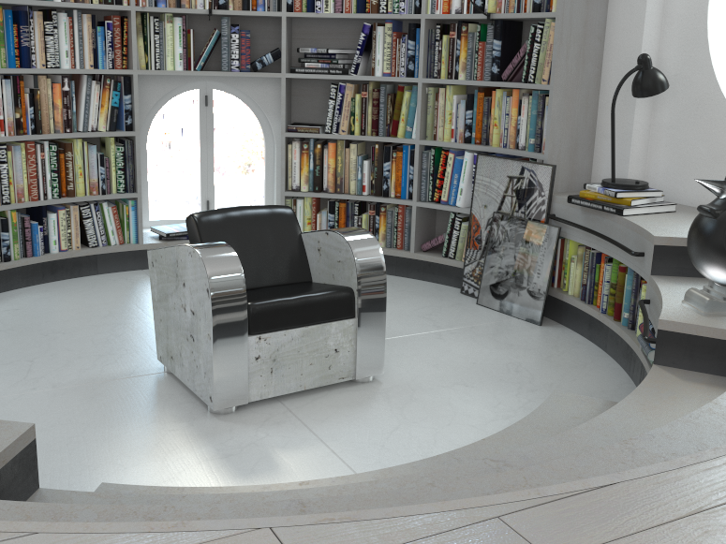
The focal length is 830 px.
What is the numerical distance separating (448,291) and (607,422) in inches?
104

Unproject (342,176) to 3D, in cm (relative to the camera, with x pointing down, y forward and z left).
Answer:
(-63, 548, 14)

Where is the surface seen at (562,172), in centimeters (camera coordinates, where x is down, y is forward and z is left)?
(-56, 465, -111)

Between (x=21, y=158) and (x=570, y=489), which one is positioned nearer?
(x=570, y=489)

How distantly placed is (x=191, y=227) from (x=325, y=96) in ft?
7.38

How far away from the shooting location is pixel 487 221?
4916 mm

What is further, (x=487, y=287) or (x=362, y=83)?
(x=362, y=83)

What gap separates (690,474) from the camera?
1.51 meters

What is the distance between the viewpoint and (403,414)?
338 centimetres

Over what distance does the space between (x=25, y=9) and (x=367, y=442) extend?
3349 millimetres

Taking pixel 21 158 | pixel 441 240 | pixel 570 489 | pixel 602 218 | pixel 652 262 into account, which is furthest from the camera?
pixel 441 240

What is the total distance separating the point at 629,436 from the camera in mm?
2449

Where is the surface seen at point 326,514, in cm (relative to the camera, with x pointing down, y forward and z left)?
(39, 134, 6)

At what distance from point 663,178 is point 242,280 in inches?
98.1

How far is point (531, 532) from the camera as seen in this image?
131 centimetres

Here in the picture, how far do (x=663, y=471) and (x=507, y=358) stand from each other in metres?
2.54

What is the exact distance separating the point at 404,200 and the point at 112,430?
271cm

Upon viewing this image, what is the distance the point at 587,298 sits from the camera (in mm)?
4369

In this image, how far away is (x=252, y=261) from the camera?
12.2 ft

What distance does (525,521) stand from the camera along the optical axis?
1.34 m

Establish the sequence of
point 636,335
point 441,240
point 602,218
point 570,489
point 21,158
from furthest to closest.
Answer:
1. point 441,240
2. point 21,158
3. point 602,218
4. point 636,335
5. point 570,489

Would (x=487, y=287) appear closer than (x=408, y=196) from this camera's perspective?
Yes

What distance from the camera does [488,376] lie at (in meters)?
3.81
